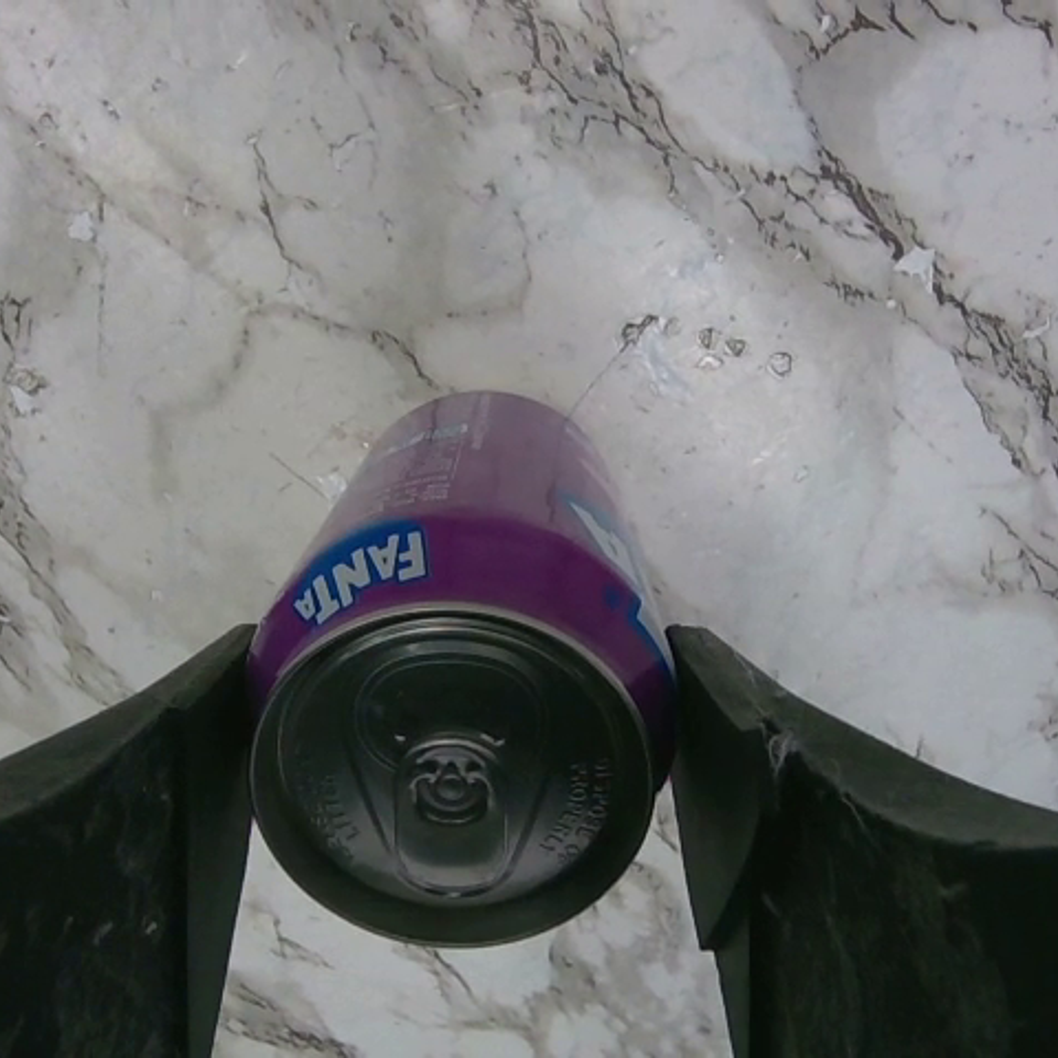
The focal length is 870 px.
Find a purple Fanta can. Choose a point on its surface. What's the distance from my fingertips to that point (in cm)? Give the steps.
Where the fingertips would meet: pixel (469, 639), depth ~ 14.9 cm
Purple Fanta can: pixel (463, 682), depth ~ 10.7 cm
Ahead = object depth - fingertip depth = 10.7 - 14.9 = -4.2 cm
Right of the fingertips ~ 0.1 cm
Down from the fingertips ~ 0.0 cm
Straight-line distance = sqrt(ahead**2 + right**2 + down**2) = sqrt((-4.2)**2 + 0.1**2 + 0.0**2) = 4.2 cm
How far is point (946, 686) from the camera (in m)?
0.237
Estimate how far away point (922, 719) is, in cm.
24.1
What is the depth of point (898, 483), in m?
0.217
